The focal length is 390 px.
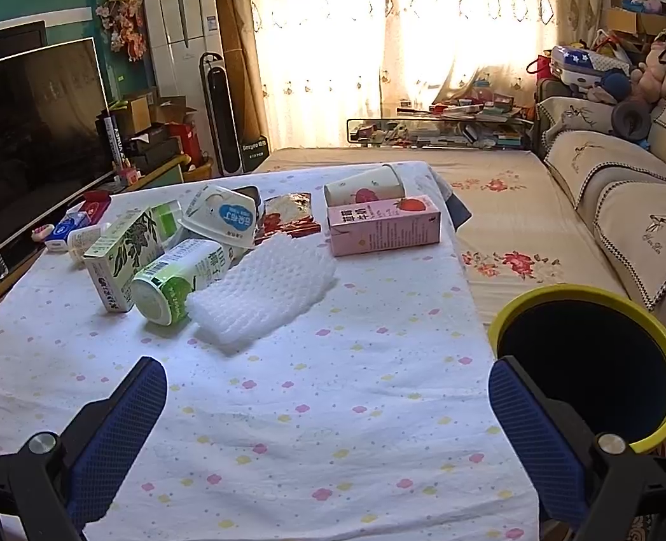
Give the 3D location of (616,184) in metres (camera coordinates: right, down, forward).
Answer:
(1.049, -0.305, 1.142)

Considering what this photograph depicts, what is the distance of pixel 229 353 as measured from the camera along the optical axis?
1.037 feet

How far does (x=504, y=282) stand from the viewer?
1.172m

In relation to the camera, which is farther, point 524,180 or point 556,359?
point 524,180

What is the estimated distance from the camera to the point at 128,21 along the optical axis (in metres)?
1.893

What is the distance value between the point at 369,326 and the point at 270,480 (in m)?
0.157

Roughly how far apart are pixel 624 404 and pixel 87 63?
8.281 feet

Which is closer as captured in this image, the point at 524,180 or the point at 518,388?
the point at 518,388

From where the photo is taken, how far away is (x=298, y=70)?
2.681 m

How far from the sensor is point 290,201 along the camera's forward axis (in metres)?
0.511

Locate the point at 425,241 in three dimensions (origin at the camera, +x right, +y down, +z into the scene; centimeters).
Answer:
(10.2, -3.2, 42.6)

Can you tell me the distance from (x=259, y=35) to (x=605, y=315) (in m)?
2.992

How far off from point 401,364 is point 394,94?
109.56 inches

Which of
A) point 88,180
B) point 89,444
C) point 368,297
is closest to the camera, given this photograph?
point 89,444

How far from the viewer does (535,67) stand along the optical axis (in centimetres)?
220.5

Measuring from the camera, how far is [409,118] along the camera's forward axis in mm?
2529

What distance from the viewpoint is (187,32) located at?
86.46 inches
